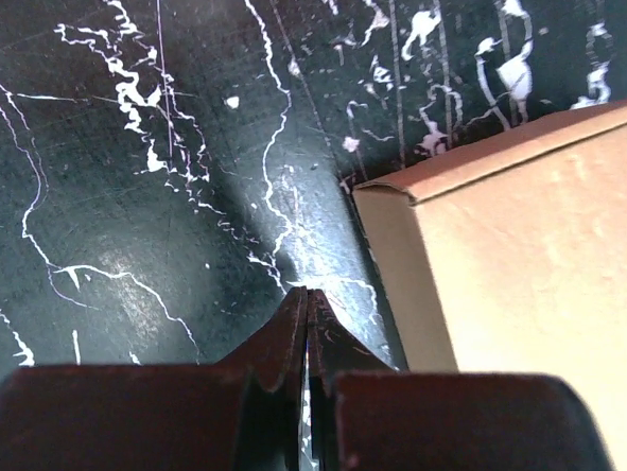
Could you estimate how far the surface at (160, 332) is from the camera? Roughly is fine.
0.16 meters.
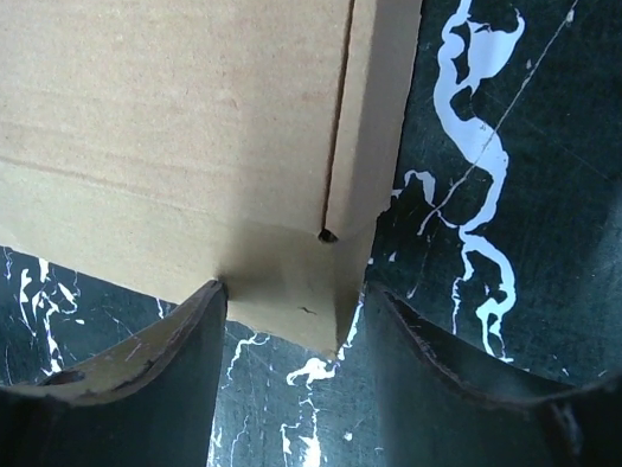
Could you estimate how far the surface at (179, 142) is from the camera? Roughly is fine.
0.13 meters.
